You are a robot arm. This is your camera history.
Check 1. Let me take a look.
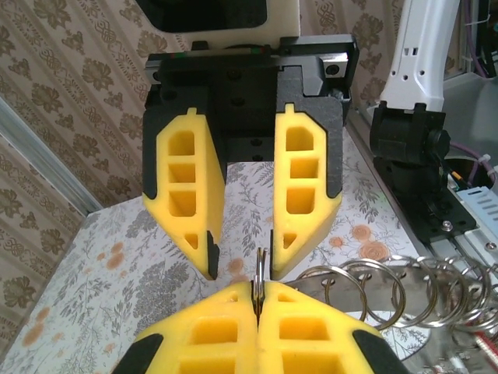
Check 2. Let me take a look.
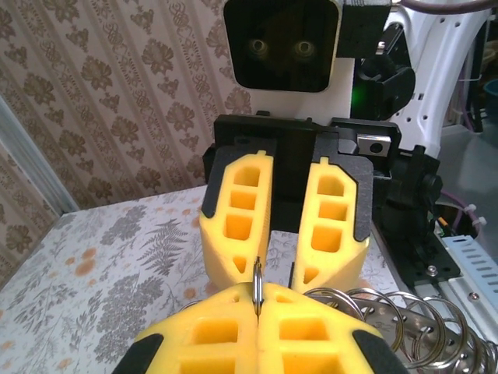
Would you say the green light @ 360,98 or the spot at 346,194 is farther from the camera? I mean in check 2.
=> My answer is the green light @ 360,98.
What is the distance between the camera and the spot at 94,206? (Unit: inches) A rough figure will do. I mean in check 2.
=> Depth: 33 in.
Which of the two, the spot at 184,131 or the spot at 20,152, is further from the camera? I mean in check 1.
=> The spot at 20,152 is further away.
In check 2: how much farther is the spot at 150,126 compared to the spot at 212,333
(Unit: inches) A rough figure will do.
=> Roughly 25 in farther from the camera.
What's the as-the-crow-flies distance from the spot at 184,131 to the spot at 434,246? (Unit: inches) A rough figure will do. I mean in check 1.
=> Best guess: 15 in.
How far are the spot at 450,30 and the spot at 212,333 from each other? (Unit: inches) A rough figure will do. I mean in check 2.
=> The distance is about 16 in.
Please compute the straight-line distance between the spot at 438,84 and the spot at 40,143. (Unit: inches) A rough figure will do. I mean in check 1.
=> 33 in or so.
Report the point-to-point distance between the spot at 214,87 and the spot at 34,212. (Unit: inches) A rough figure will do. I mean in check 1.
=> Roughly 31 in.
